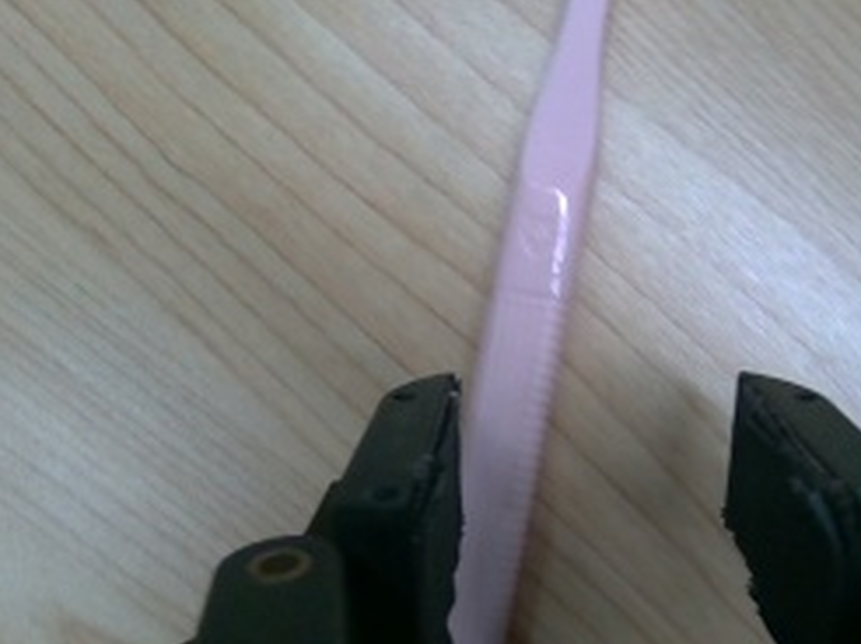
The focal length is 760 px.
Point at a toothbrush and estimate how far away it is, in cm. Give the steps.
Pixel: (533, 376)
Endpoints: (475, 383), (551, 397)
Size in pixels = √((551 - 475)² + (397 - 383)²) = 77 px
True size ≈ 1.3 cm
Distance from the camera = focal length × true size / size in pixels = 760 × 1.3 / 77 = 12.8 cm
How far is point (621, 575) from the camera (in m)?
0.13
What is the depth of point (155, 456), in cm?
13.3
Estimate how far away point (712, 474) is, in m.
0.12
